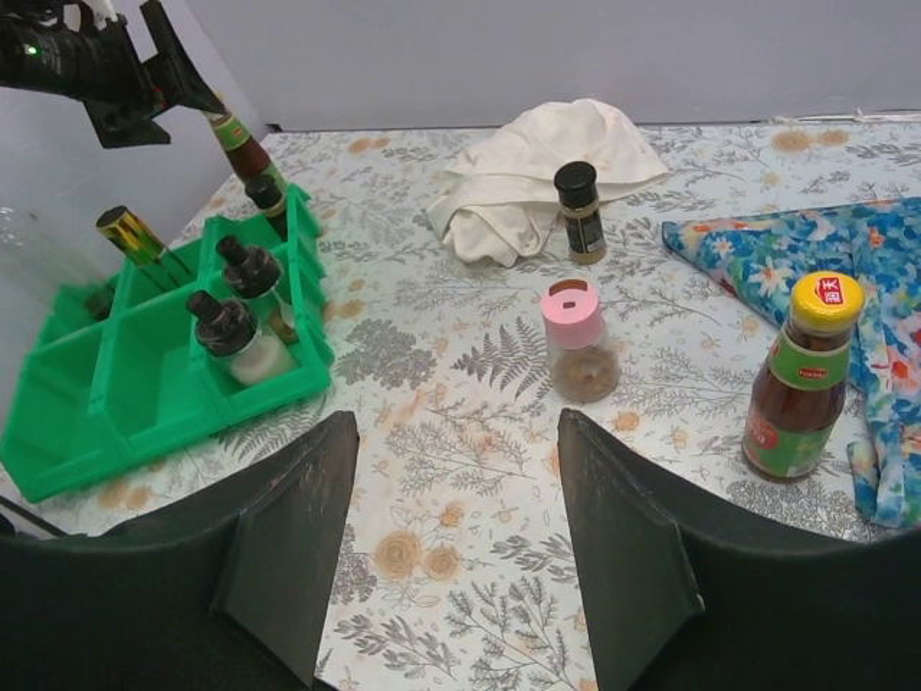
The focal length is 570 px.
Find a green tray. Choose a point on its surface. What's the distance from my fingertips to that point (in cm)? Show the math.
Where the fingertips would meet: pixel (455, 424), depth: about 14.9 cm
Green tray: pixel (117, 392), depth: about 62.2 cm
Forward = object depth - fingertip depth = 62.2 - 14.9 = 47.3 cm
Right of the fingertips: about -38.0 cm
Down from the fingertips: about 2.6 cm
Total distance = sqrt(forward^2 + right^2 + down^2) = sqrt(47.3^2 + (-38.0)^2 + 2.6^2) = 60.7 cm
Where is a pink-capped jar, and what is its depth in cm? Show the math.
Pixel: (580, 344)
Opposite edges: (547, 347), (608, 335)
Apparent size = sqrt((608 - 547)^2 + (347 - 335)^2) = 62 px
Actual size: about 5.0 cm
Distance = focal length * actual size / apparent size = 570 * 5.0 / 62 = 46.0 cm
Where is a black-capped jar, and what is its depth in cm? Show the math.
Pixel: (573, 180)
Opposite edges: (562, 215), (598, 210)
Apparent size = sqrt((598 - 562)^2 + (215 - 210)^2) = 36 px
Actual size: about 3.5 cm
Distance = focal length * actual size / apparent size = 570 * 3.5 / 36 = 55.4 cm
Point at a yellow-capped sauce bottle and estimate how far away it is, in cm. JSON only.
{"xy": [800, 382], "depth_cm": 32.8}
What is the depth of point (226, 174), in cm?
101.7
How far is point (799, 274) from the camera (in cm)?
49.6
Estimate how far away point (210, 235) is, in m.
0.721
